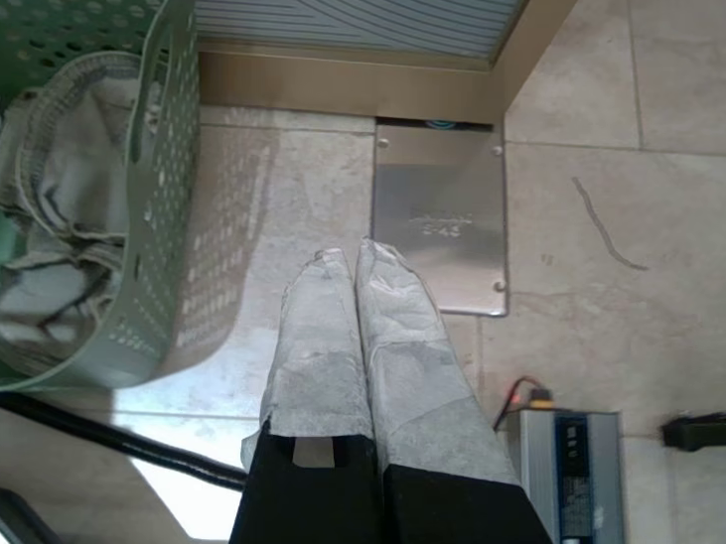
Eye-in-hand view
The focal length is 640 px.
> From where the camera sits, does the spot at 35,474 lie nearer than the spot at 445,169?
Yes
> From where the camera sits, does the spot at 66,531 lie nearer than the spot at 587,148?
Yes
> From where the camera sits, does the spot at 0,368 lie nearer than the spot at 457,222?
Yes
